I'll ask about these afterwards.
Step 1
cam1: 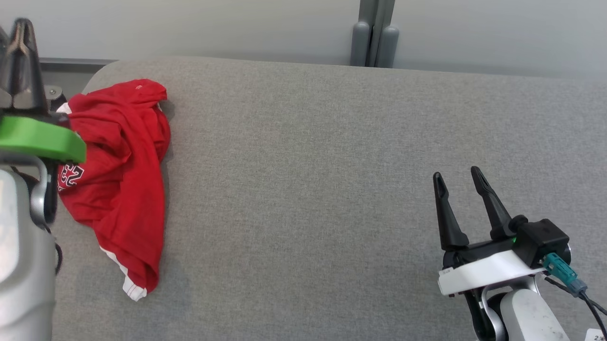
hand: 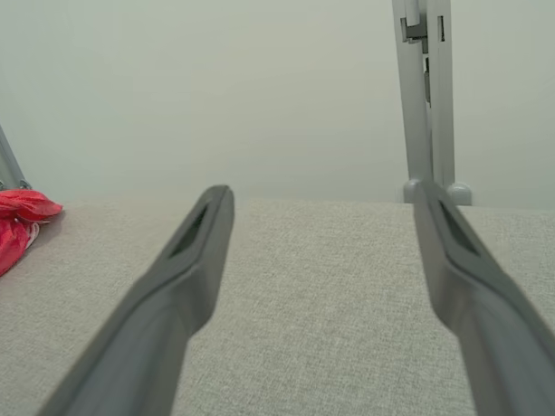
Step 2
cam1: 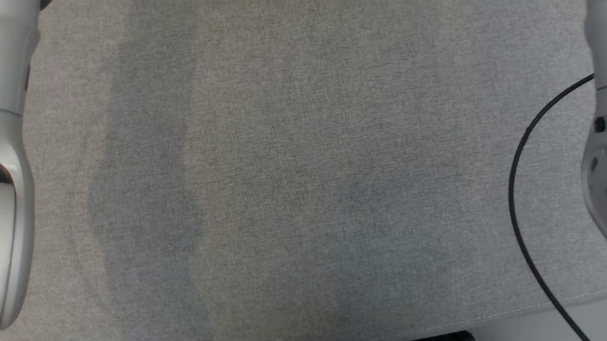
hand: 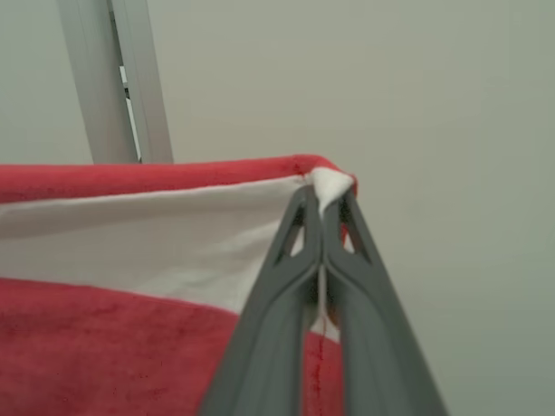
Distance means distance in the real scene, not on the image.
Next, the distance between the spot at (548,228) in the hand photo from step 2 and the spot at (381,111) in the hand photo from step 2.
Looks like 7.7 inches.
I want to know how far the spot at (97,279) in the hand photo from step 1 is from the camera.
The depth is 16.2 inches.
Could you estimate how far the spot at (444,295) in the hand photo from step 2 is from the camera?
That's 17.4 inches.
